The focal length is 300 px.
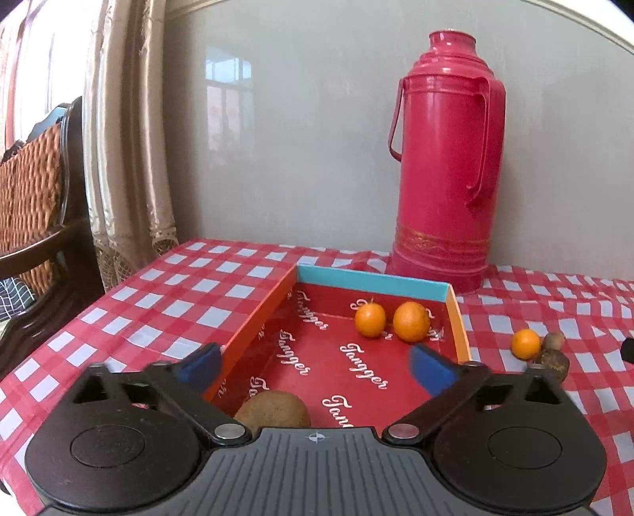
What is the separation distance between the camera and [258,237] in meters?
0.598

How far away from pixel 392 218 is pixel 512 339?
312 mm

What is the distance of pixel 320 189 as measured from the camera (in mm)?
526

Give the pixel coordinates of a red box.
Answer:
(460, 314)

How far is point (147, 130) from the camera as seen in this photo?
471 millimetres

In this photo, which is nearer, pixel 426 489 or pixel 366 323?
pixel 426 489

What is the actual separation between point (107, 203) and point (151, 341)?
0.369m

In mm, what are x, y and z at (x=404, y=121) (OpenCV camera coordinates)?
(118, -206, 350)

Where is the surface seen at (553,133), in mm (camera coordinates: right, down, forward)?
(428, -254, 359)

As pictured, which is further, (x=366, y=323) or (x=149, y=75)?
(x=149, y=75)

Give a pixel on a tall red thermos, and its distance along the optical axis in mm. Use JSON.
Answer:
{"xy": [446, 167], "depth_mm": 315}

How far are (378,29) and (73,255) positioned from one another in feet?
2.619

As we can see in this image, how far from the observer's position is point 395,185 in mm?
486

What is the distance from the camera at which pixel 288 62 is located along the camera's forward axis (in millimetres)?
437

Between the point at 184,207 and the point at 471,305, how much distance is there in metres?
0.603

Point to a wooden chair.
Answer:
(32, 222)

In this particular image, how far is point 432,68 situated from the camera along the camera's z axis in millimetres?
277

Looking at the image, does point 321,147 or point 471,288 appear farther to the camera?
point 321,147

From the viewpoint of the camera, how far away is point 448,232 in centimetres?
34.6

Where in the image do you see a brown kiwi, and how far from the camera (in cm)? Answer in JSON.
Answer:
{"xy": [274, 411], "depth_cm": 16.0}

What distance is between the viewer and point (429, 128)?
31.0 centimetres
